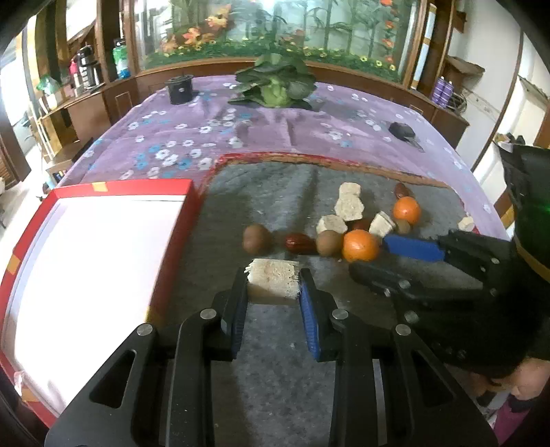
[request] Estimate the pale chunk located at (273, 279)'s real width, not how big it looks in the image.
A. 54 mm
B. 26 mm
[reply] B
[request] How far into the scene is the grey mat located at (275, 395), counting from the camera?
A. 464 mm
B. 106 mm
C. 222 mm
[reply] B
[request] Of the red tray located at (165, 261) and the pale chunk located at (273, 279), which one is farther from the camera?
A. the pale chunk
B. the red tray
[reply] B
